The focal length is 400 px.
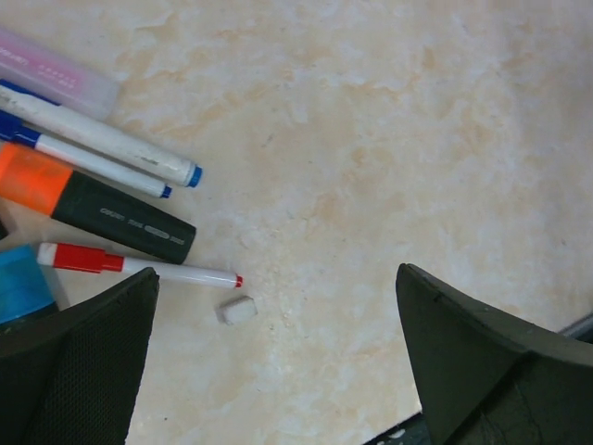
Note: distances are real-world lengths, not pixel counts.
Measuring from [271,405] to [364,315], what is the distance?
92 millimetres

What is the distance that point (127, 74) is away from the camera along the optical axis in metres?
0.226

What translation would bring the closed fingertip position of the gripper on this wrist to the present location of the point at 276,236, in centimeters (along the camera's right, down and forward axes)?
(-0.7, -1.0, 11.8)

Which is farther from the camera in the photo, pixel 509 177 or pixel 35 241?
pixel 509 177

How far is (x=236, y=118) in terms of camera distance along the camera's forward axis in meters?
0.256

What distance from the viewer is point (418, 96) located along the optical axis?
329 mm

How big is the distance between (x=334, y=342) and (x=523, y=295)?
8.35 inches

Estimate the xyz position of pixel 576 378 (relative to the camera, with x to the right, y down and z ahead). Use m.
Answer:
(0.042, 0.023, 0.061)

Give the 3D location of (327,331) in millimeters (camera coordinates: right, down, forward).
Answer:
(22, 77, 285)

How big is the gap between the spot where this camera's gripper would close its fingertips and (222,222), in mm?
111

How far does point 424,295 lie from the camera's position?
0.399ft

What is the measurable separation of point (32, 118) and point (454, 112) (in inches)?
12.26

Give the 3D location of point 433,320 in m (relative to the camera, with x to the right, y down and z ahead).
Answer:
(0.039, 0.028, 0.115)

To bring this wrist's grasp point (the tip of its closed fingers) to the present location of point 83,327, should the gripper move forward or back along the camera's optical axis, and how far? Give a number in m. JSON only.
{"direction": "back", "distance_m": 0.059}

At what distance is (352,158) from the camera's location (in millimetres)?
298

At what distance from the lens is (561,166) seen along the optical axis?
16.48 inches

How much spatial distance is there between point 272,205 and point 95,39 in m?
0.142

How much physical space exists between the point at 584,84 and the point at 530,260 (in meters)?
0.210

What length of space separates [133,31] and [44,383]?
0.701ft

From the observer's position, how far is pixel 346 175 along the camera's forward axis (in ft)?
0.968

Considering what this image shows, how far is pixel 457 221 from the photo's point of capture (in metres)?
0.347

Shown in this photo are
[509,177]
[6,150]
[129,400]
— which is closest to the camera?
[129,400]

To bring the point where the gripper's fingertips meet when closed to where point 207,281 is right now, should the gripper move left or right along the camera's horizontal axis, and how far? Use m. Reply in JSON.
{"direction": "left", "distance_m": 0.047}

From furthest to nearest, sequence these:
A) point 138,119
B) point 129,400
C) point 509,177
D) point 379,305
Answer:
point 509,177, point 379,305, point 138,119, point 129,400

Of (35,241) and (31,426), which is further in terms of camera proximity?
(35,241)

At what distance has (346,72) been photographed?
29.7 cm

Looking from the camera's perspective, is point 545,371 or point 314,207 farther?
point 314,207
